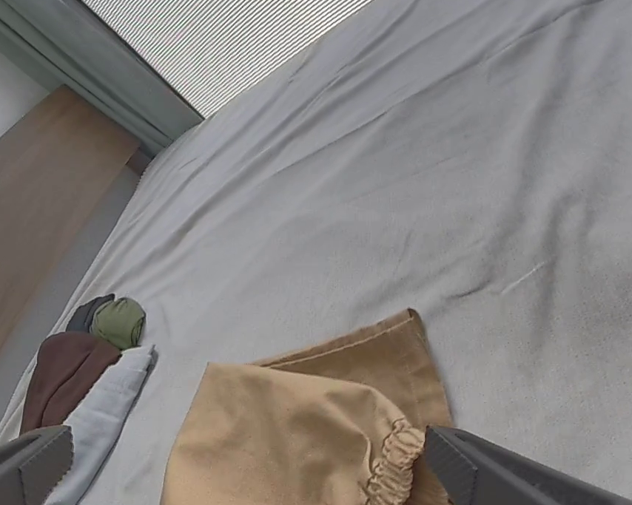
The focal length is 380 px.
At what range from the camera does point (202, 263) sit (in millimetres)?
559

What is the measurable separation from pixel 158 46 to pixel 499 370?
140.8 cm

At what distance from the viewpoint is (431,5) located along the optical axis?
644mm

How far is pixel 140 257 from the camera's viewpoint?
0.75 metres

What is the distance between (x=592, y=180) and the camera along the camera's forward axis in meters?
0.25

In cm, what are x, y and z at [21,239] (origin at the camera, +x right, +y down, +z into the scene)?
(-83.7, -3.1, 90.2)

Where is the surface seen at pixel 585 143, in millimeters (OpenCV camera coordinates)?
(216, -83, 272)

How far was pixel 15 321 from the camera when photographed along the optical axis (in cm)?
82.0

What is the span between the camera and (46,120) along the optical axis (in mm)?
1076

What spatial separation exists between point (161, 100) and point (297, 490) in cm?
135.1

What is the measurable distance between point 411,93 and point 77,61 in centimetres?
120.2

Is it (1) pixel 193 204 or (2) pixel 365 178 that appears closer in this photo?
(2) pixel 365 178

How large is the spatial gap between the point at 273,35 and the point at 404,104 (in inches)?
34.38

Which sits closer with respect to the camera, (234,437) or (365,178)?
(234,437)

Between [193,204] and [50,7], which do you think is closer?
[193,204]

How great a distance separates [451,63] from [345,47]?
39.9 cm

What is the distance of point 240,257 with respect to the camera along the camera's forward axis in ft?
1.64

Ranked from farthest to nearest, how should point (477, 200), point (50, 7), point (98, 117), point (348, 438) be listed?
point (98, 117)
point (50, 7)
point (477, 200)
point (348, 438)

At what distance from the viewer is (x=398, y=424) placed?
187 mm

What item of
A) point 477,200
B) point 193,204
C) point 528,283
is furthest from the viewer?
point 193,204

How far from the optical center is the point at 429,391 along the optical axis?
236 millimetres

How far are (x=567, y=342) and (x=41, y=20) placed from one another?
1526mm

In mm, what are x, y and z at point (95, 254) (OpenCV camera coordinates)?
(-690, 11, 1086)
